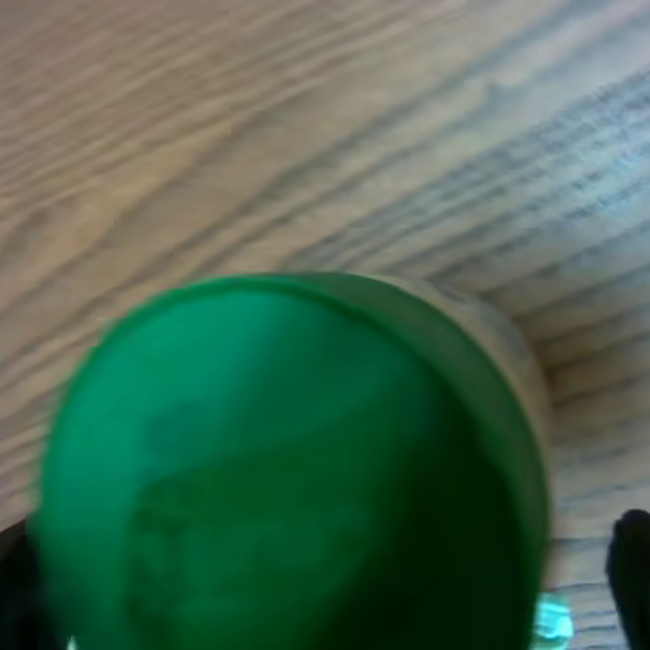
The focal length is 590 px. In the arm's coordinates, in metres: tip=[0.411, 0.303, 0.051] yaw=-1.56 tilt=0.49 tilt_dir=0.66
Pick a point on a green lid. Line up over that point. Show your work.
Green lid: at (295, 499)
Spot straight below the gripper: (350, 537)
Offset right in the picture ≈ 0.004 m
Offset up in the picture ≈ 0.017 m
Picture right, in the arm's axes = (cos(yaw), sin(yaw)) = (cos(-1.56), sin(-1.56)) = (0.011, -1.000)
Picture up, in the arm's axes = (-sin(yaw), cos(yaw)) = (1.000, 0.011)
Move = offset right × picture right + offset up × picture up = 0.004 × (0.011, -1.000) + 0.017 × (1.000, 0.011) = (0.017, -0.004) m
Target = tip + move = (0.411, 0.303) + (0.017, -0.004) = (0.428, 0.299) m
Length of the move = √(0.017² + (-0.004)²) = 0.017 m
Lined up to begin with (within 0.02 m)? 0.017 < 0.02, so yes
